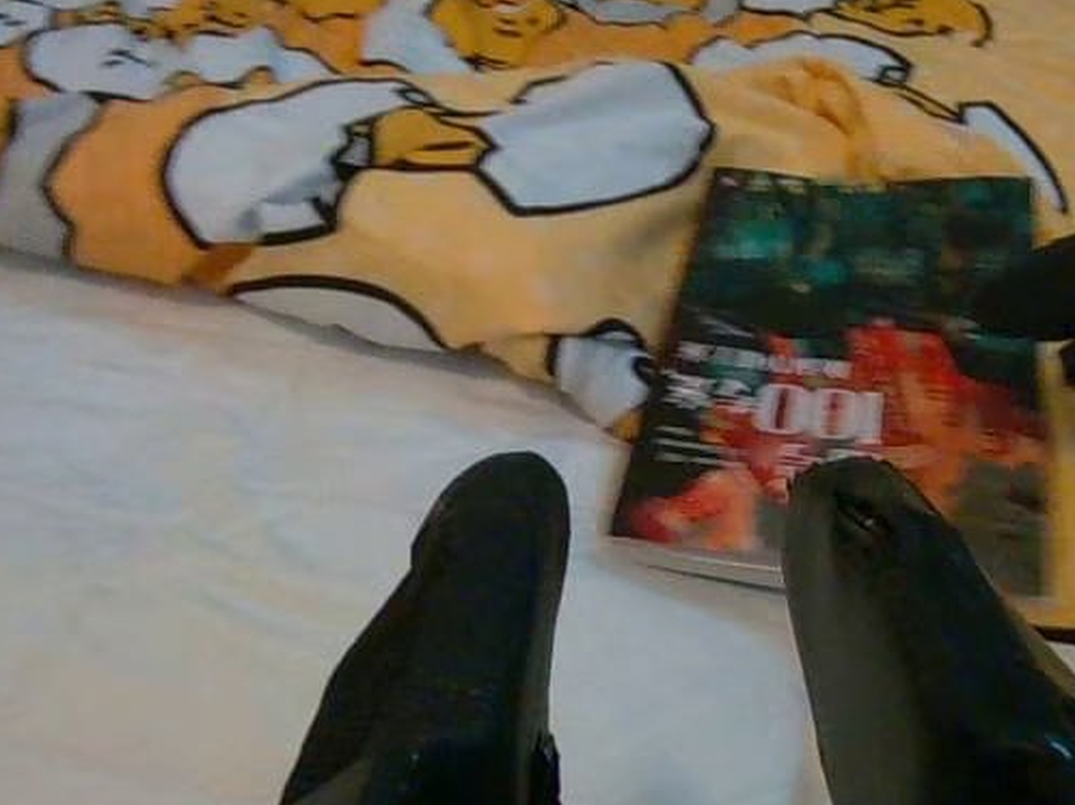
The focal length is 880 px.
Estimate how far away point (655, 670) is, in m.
0.28
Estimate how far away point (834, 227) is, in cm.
37.5
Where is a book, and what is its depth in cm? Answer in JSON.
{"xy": [823, 339], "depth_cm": 33.8}
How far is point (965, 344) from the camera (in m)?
0.32
